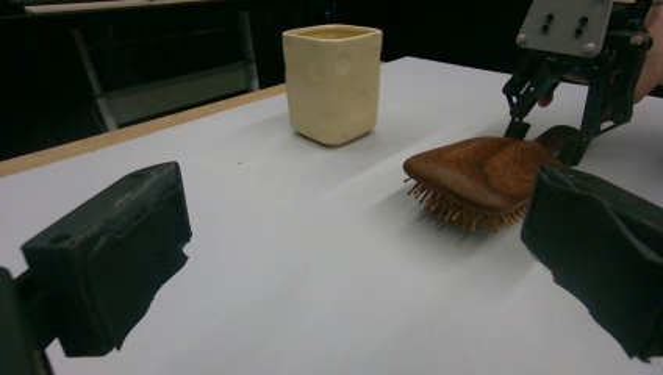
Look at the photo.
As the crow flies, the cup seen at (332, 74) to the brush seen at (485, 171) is 16 cm.
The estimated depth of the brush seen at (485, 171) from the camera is 25 cm.
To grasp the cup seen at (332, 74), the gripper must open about 10 cm.
